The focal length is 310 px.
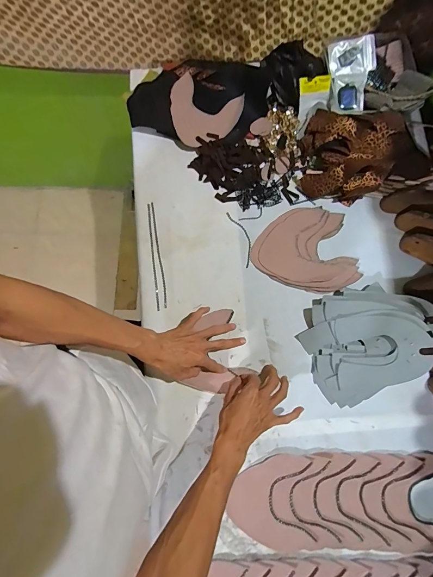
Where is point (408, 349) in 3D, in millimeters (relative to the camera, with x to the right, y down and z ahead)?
(345, 109, 552)

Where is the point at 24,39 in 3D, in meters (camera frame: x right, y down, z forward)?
(-0.494, -0.642, 0.791)

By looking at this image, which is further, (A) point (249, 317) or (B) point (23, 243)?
(B) point (23, 243)

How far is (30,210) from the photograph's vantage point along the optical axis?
5.157 ft

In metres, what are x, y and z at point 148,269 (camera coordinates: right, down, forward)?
(-0.145, -0.040, 0.659)

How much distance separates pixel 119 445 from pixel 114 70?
95.2 centimetres

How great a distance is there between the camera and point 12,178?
144.9cm

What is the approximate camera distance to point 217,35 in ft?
2.55

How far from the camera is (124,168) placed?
1.38 m

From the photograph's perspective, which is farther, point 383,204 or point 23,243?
point 23,243

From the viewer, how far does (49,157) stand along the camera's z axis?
4.290 ft

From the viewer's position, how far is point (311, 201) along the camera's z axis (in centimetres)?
69.0

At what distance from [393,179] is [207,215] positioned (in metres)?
0.41

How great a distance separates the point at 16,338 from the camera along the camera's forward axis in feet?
1.21

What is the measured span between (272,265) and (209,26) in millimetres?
619

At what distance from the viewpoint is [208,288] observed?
0.66 m

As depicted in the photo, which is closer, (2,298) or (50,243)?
(2,298)

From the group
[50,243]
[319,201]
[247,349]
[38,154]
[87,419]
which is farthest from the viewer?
[50,243]

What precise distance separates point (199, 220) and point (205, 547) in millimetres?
563

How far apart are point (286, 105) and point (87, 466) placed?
0.76 metres

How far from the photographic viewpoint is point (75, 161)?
4.400ft

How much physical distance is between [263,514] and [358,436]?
9.28 inches

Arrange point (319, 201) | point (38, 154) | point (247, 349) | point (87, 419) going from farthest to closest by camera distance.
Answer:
1. point (38, 154)
2. point (319, 201)
3. point (247, 349)
4. point (87, 419)
